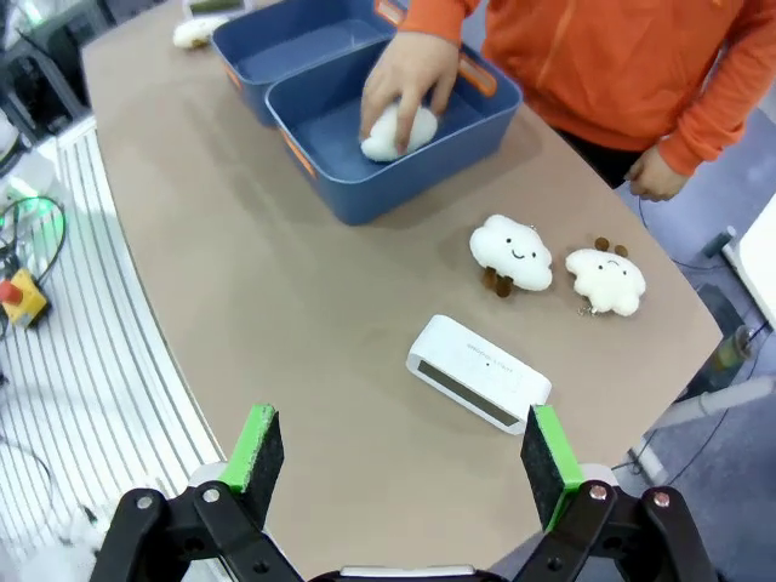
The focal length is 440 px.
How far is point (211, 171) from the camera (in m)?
0.554
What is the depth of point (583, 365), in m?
0.464
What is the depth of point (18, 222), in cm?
67.4
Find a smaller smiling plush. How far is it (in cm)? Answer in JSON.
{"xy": [507, 247], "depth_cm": 46.4}
